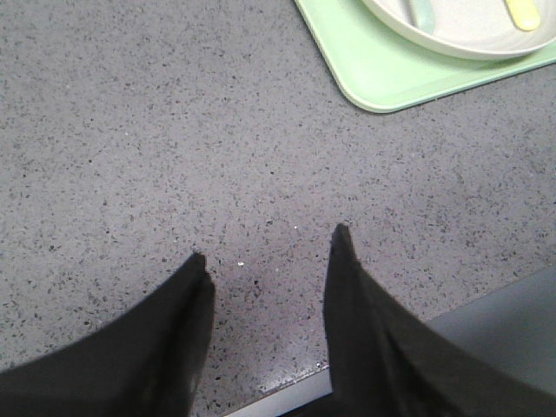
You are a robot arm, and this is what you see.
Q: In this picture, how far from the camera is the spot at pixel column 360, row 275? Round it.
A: 10 centimetres
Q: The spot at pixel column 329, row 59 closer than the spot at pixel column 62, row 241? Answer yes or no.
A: no
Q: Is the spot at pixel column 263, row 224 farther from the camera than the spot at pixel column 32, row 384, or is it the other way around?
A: the spot at pixel column 263, row 224
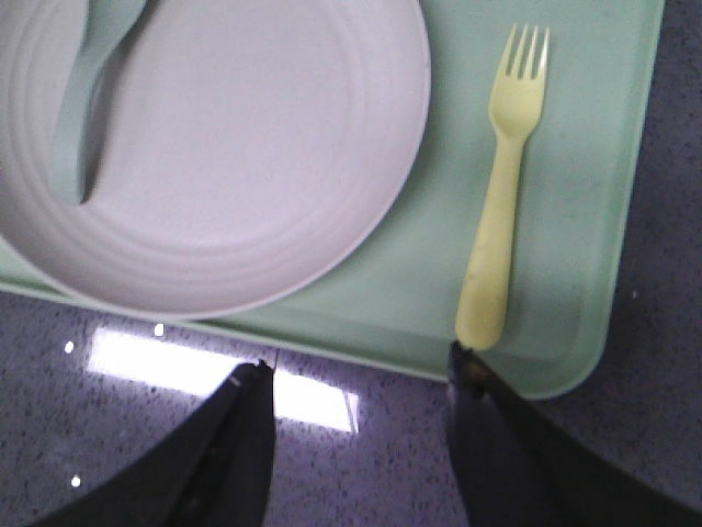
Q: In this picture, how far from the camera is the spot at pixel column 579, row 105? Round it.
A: 26 centimetres
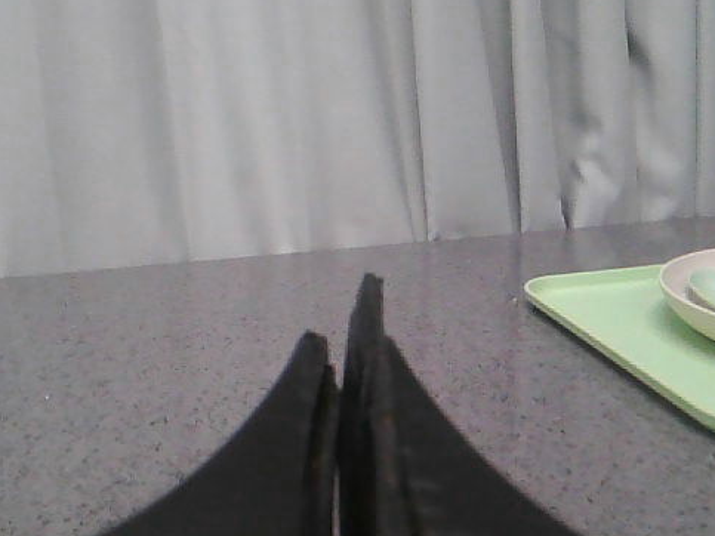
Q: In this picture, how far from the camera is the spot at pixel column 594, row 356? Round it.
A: 47 centimetres
